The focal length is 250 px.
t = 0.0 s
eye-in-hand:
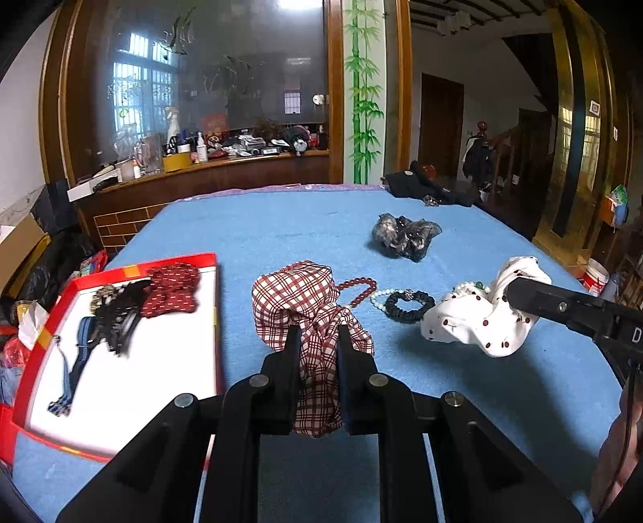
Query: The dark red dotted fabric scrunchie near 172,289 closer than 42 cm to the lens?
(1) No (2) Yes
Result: 2
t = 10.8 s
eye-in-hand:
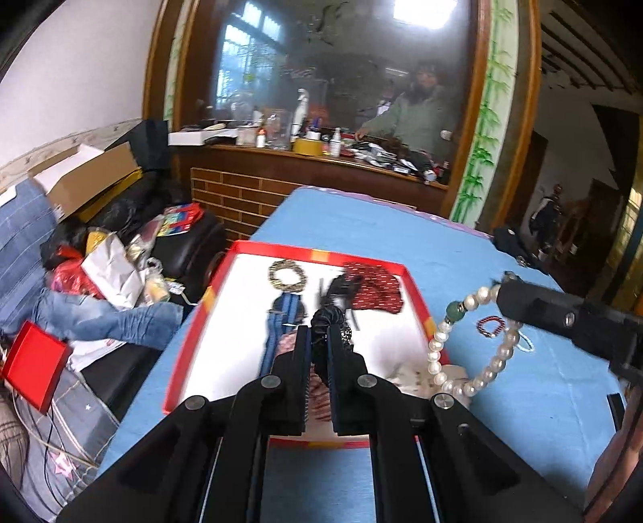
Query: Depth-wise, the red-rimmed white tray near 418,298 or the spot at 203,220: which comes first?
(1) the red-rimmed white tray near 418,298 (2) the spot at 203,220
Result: 1
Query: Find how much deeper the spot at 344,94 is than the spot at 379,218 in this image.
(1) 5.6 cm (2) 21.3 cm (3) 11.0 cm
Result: 2
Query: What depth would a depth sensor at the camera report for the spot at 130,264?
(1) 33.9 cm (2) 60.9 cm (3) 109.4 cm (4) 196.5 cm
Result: 2
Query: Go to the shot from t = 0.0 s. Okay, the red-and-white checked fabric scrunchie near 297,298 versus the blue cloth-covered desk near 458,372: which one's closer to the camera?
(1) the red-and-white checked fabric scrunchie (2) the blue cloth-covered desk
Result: 1
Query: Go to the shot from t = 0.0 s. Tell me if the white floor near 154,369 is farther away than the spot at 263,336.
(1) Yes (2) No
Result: 1
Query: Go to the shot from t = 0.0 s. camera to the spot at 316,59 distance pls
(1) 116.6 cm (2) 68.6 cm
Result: 2
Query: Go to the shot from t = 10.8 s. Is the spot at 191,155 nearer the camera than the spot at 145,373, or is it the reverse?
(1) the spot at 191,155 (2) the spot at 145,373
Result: 2
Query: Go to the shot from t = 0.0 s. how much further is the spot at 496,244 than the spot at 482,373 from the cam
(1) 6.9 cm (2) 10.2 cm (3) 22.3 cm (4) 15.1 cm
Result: 3
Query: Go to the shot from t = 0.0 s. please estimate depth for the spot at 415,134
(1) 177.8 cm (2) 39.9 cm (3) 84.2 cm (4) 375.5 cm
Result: 4
